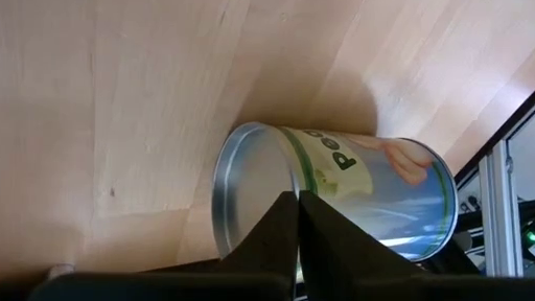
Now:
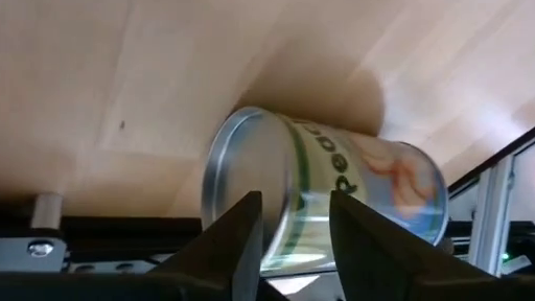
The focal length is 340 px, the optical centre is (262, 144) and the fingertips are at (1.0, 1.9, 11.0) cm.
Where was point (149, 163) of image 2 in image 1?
[146, 219]
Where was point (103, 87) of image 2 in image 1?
[86, 160]
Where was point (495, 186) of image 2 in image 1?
[495, 173]
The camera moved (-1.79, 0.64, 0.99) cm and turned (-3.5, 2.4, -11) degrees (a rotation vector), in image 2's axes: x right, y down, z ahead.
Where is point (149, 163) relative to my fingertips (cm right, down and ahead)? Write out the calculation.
In image 1: (146, 219)
Lens distortion: small
Without the rotation = (146, 219) rotated by (3.5, -2.4, 11) degrees = (121, 174)
Shift in x = 121 - 149 = -28 px
Pixels from centre = 121 - 262 = -141 px
Depth = (focal length * move right - pixels from centre * move ahead) / shift = (340 * (-1.79) - (-141) * 0.99) / (-28) = (-608.6 - (-139.59)) / (-28) = -469.01 / (-28) = 16.8 cm
Right of the camera = (x - centre x) * depth / focal length = (149 - 262) * 16.8 / 340 = -5.6 cm
Down from the camera = (y - centre y) * depth / focal length = (163 - 144) * 16.8 / 340 = 0.9 cm
From the fingertips = (right, down, depth) - fingertips = (-5.6, 0.9, 16.8) - (1.0, 1.9, 11.0) = (-6.6, -1.0, 5.8) cm
Would the fingertips close on that exact spot? no
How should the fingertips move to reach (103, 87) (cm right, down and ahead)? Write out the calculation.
In image 1: (86, 160)
Lens distortion: small
Without the rotation = (86, 160) rotated by (3.5, -2.4, 11) degrees = (69, 103)
Shift in x = 69 - 103 = -34 px
Pixels from centre = 69 - 262 = -193 px
Depth = (focal length * move right - pixels from centre * move ahead) / shift = (340 * (-1.79) - (-193) * 0.99) / (-34) = (-608.6 - (-191.07)) / (-34) = -417.53 / (-34) = 12.3 cm
Right of the camera = (x - centre x) * depth / focal length = (103 - 262) * 12.3 / 340 = -5.8 cm
Down from the camera = (y - centre y) * depth / focal length = (87 - 144) * 12.3 / 340 = -2.1 cm
From the fingertips = (right, down, depth) - fingertips = (-5.8, -2.1, 12.3) - (1.0, 1.9, 11.0) = (-6.8, -4.0, 1.3) cm
Would the fingertips close on that exact spot? no
